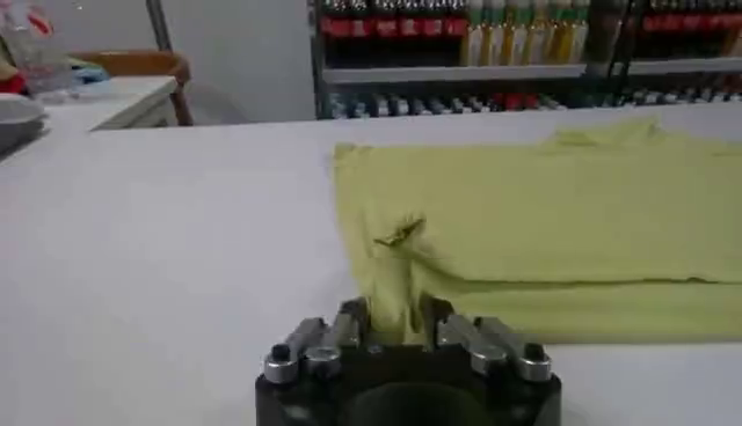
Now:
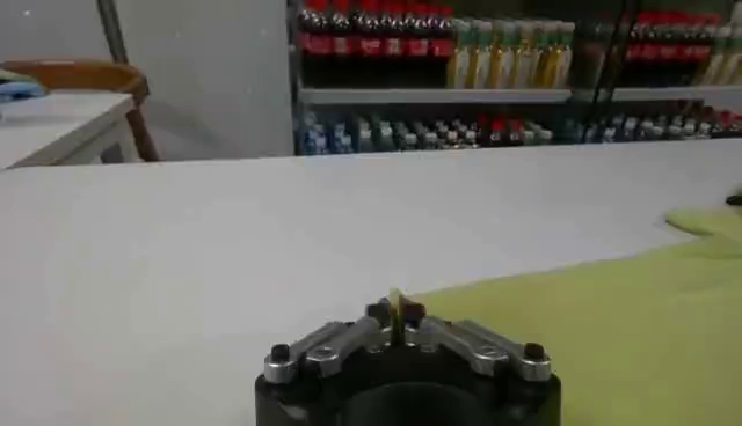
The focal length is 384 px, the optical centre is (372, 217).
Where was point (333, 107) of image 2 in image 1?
[354, 86]
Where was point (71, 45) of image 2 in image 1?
[123, 36]
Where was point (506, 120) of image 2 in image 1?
[521, 97]
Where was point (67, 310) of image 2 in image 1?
[139, 211]
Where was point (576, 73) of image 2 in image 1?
[592, 47]
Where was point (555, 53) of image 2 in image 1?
[570, 28]
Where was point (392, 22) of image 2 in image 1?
[407, 4]
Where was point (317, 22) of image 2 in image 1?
[336, 7]
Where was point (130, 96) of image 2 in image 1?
[174, 78]
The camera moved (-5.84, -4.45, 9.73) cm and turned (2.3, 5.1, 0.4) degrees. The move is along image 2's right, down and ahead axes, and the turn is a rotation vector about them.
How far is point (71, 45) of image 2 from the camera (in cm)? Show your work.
In image 1: (123, 36)
Lens distortion: small
Corrected for the turn = (123, 36) rotated by (-2.3, -5.1, -0.4) degrees = (75, 45)
Shift in x = 75 - 71 = 4 px, too small to triangulate
Depth ~ 141.2 cm
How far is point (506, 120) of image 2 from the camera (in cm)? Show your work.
In image 1: (521, 97)
Lens distortion: small
Corrected for the turn = (521, 97) rotated by (-2.3, -5.1, -0.4) degrees = (481, 116)
Shift in x = 481 - 506 = -25 px
Pixels from centre = 481 - 372 = 109 px
Depth = (focal length * move right - pixels from centre * move ahead) / shift = (384 * (-5.84) - 109 * 9.73) / (-25) = (-2242.56 - 1060.57) / (-25) = -3303.13 / (-25) = 132.1 cm
